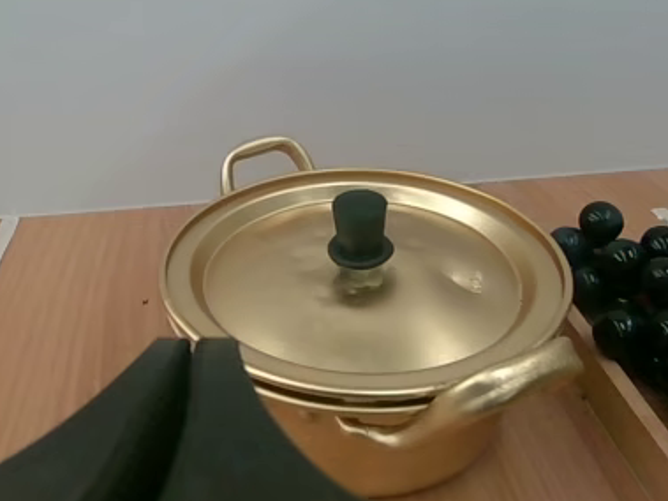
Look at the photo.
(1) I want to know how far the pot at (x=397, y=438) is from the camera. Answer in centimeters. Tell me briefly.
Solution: Looking through the camera, the pot at (x=397, y=438) is about 23.3 cm away.
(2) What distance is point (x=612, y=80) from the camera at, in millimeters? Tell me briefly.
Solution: The depth of point (x=612, y=80) is 495 mm.
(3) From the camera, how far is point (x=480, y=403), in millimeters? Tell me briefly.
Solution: From where the picture was taken, point (x=480, y=403) is about 211 mm away.
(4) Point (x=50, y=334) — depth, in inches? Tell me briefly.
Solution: The camera is separated from point (x=50, y=334) by 14.5 in.
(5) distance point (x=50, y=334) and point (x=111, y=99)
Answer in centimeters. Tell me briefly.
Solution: The straight-line distance between point (x=50, y=334) and point (x=111, y=99) is 16.6 cm.
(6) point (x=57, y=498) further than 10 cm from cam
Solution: Nope
